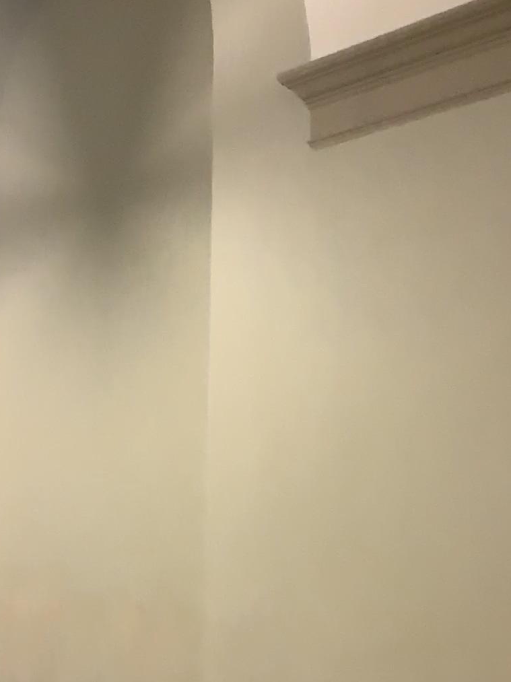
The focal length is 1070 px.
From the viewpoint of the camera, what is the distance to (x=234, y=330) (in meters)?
3.69

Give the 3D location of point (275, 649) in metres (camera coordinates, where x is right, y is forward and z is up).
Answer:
(0.06, 3.41, -1.00)

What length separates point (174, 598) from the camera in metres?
4.15

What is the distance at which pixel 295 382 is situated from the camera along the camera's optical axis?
3.47m

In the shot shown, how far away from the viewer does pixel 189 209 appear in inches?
174

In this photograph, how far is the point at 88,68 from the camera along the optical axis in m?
4.90

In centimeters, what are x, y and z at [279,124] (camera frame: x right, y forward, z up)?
(8, 368, 73)

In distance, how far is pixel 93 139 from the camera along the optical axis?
4.81 m

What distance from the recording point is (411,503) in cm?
312

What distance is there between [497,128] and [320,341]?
2.77 ft

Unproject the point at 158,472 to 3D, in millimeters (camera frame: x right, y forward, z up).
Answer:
(-391, 4307, -532)

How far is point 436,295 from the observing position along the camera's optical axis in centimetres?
314

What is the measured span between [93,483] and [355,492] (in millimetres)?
1650

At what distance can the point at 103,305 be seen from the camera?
463 centimetres
